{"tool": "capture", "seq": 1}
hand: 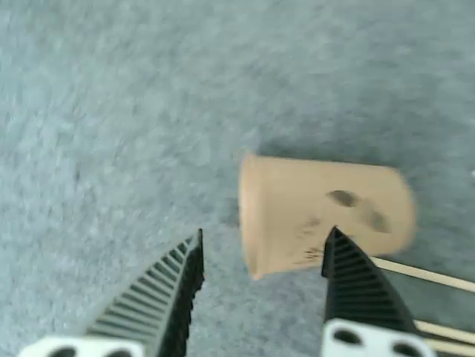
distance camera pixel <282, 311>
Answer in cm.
20.8 cm from the camera.
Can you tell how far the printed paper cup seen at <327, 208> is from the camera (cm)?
That's 15.1 cm.
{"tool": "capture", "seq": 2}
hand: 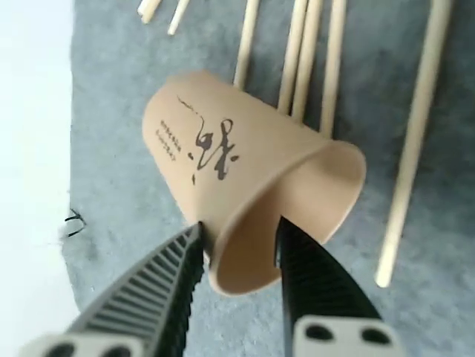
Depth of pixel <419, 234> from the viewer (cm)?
Depth: 14.0 cm.
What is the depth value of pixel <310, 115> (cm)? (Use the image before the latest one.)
Depth: 20.0 cm.
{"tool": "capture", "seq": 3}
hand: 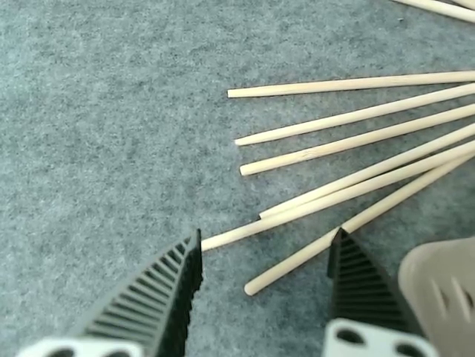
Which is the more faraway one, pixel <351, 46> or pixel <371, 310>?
It's pixel <351, 46>.
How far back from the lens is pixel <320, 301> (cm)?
It's about 14.7 cm away.
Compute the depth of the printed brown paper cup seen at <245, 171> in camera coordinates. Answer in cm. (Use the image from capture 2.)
Depth: 12.4 cm.
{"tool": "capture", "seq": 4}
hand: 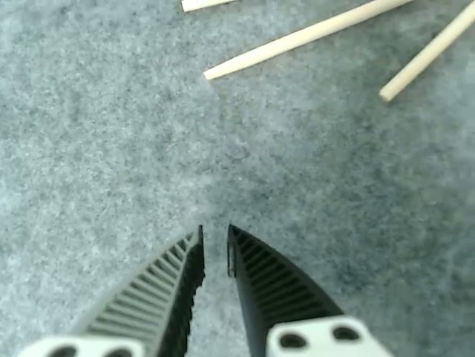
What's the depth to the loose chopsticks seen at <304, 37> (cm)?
Estimated at 13.6 cm.
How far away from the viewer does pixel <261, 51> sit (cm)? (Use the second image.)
Approximately 18.5 cm.
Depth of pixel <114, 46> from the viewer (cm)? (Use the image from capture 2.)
Close to 28.4 cm.
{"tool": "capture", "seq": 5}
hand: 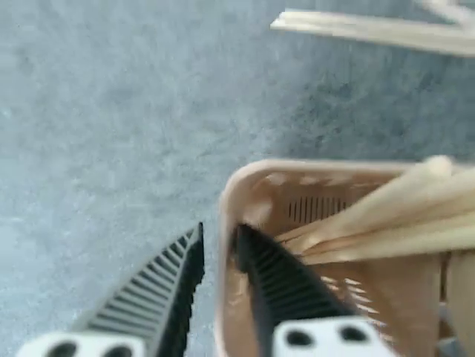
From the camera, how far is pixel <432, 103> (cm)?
About 23.4 cm.
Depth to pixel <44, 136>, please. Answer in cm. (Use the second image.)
Maybe 39.8 cm.
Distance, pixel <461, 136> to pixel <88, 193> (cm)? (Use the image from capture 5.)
That's roughly 28.1 cm.
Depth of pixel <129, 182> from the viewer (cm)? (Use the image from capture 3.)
That's 16.0 cm.
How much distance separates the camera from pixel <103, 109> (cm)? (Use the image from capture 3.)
17.0 cm, roughly.
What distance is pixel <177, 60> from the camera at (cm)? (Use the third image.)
The camera is 17.6 cm from pixel <177, 60>.
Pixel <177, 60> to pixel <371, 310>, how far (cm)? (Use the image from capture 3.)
Just about 14.4 cm.
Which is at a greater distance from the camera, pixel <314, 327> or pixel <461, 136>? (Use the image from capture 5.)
It's pixel <461, 136>.
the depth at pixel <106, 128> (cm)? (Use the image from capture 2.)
About 31.1 cm from the camera.
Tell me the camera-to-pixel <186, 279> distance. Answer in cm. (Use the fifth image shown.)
The depth is 10.2 cm.
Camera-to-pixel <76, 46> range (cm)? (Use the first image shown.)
About 19.3 cm from the camera.
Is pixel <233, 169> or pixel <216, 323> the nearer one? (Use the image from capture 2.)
Closer: pixel <233, 169>
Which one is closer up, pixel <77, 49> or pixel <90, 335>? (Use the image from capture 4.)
Pixel <90, 335> is in front.
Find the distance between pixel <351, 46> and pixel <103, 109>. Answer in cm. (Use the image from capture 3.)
Approximately 13.0 cm.
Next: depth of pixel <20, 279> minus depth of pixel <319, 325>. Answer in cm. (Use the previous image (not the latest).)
Roughly 8.0 cm farther from the camera.
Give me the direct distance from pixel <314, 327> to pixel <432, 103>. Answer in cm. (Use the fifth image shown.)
I get 21.7 cm.
